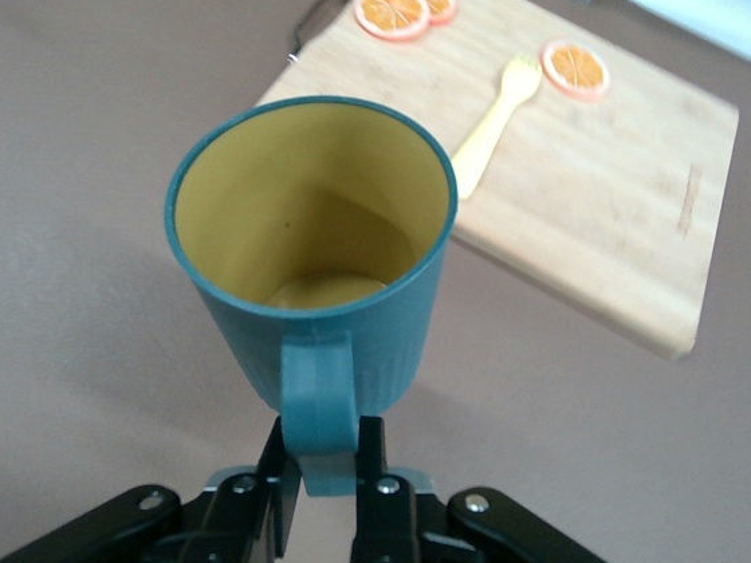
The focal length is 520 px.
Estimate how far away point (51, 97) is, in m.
0.342
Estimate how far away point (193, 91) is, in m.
0.363
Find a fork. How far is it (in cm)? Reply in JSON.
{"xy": [522, 74], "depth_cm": 39.2}
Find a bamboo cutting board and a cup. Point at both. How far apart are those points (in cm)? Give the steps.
Bamboo cutting board: pixel (596, 199), depth ≈ 36.8 cm
Cup: pixel (310, 211), depth ≈ 18.5 cm
Offset across the image ≈ 18.7 cm
Depth offset = 36.8 − 18.5 = 18.3 cm
Straight-line distance = √(offset across the image² + depth offset²) = √(18.7² + 18.3²) = 26.2 cm
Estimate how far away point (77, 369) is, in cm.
27.7
